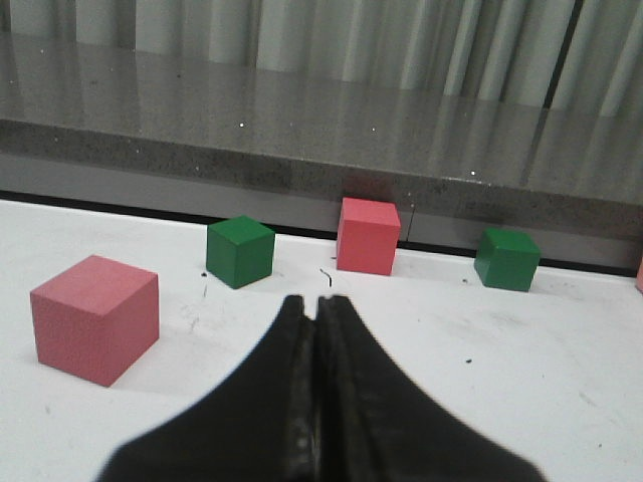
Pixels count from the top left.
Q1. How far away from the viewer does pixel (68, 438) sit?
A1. It's 30.0 cm away.

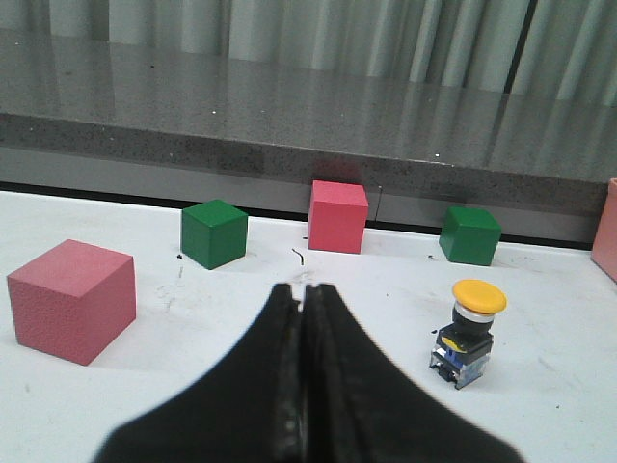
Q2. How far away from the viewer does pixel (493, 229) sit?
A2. It's 51.9 cm away.

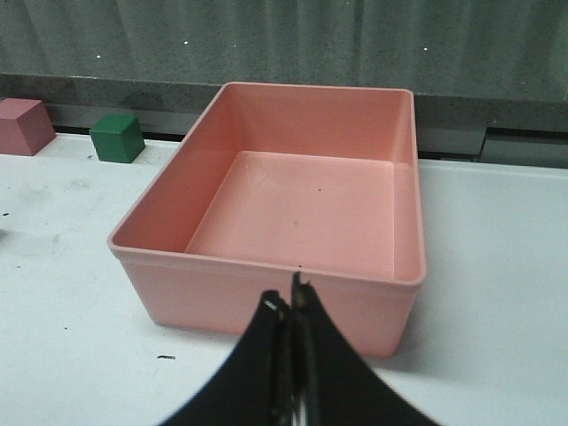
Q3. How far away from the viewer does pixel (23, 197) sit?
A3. It's 56.6 cm away.

